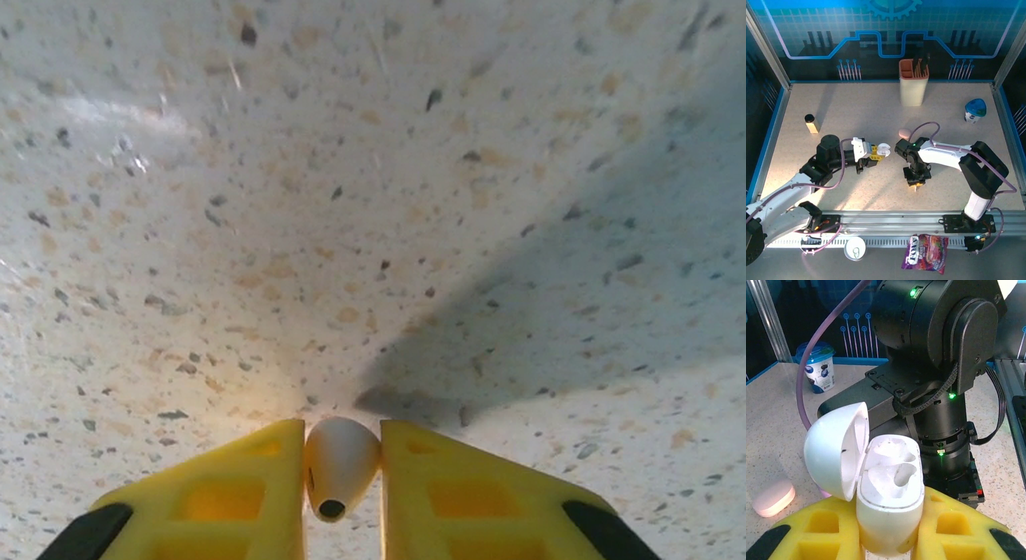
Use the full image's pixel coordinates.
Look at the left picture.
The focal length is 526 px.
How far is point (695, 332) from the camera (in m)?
0.08
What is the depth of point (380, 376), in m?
0.09
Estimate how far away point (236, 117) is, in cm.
6.3
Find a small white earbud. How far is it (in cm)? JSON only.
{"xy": [341, 461], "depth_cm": 8.5}
